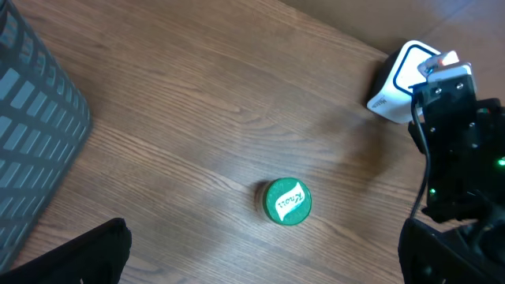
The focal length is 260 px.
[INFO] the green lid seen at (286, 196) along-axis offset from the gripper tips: 21.1cm
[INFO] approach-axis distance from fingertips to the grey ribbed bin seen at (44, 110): 17.5cm
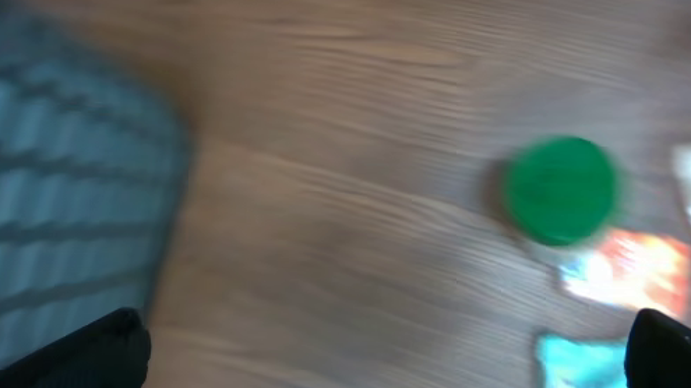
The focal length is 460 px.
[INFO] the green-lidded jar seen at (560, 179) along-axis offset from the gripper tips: 17.1cm
